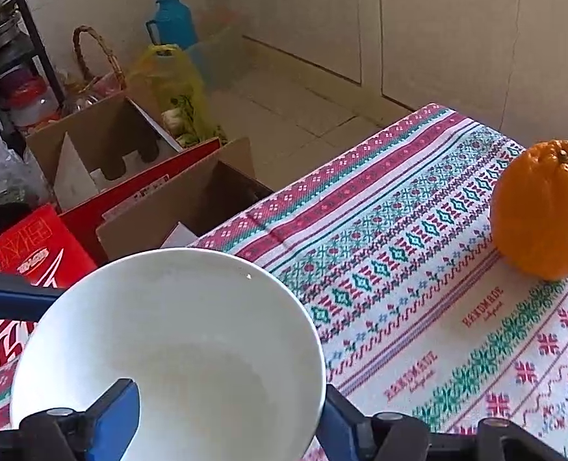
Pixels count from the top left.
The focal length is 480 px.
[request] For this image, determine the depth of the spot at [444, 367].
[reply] Close to 10.4in.
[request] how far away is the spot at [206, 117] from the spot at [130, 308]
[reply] That's roughly 44.0in.
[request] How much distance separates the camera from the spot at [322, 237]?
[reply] Its depth is about 13.4in.
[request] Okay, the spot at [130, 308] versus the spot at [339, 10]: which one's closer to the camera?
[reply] That would be the spot at [130, 308].
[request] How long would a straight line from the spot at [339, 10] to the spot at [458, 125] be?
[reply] ~38.2in
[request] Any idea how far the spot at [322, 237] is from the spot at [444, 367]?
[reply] It's about 5.0in.
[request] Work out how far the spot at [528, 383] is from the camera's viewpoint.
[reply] It's about 9.8in away.
